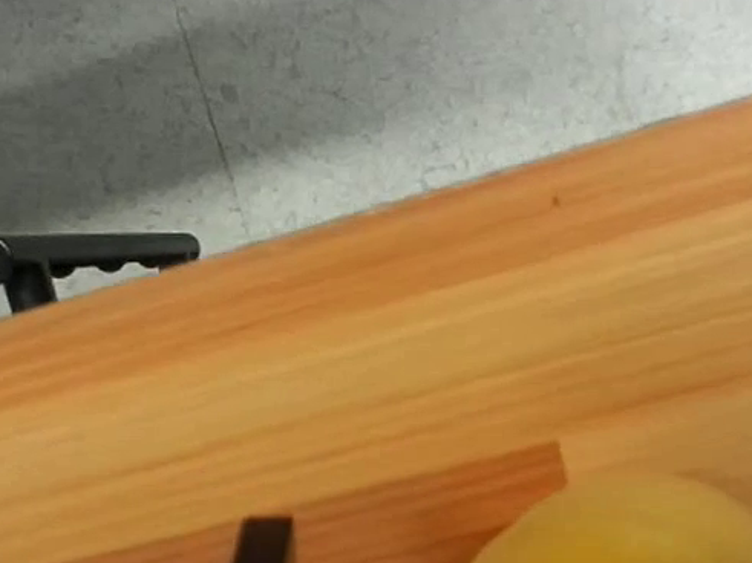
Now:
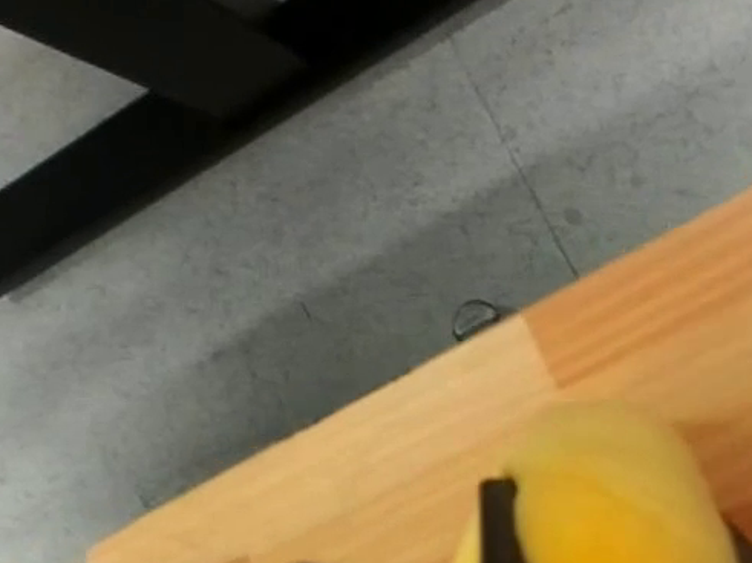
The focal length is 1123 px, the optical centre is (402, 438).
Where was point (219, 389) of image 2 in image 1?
out of view
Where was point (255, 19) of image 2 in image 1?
out of view
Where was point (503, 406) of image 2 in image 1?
out of view
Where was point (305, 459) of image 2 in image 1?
out of view
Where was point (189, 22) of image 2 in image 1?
out of view
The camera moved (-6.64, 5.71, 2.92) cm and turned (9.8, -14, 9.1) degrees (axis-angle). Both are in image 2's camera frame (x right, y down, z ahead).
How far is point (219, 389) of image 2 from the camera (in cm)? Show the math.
Match in image 1: out of view, so can't triangulate
Depth by eye ≈ 86.1 cm
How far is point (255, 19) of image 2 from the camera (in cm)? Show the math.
Match in image 1: out of view, so can't triangulate
Depth by eye ≈ 73.2 cm
